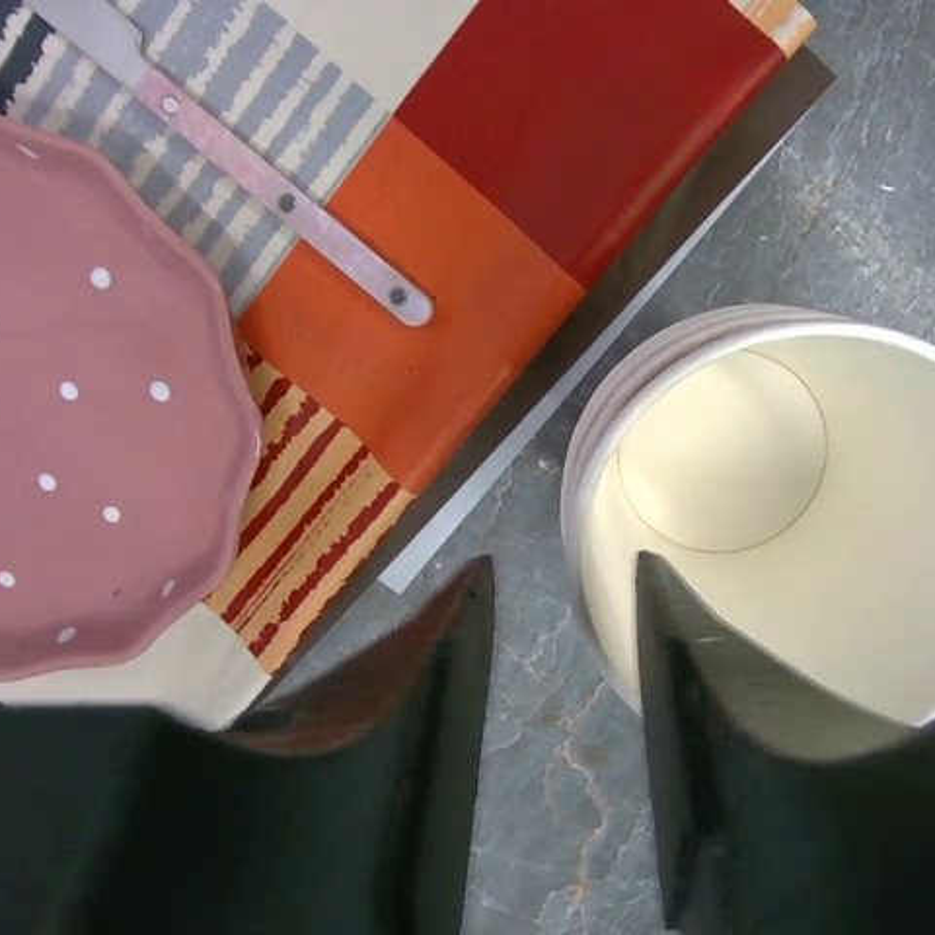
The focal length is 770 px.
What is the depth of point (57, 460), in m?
0.269
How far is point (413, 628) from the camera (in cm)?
10.5
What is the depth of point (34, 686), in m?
0.302
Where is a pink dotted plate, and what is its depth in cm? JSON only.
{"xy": [100, 433], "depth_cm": 26.6}
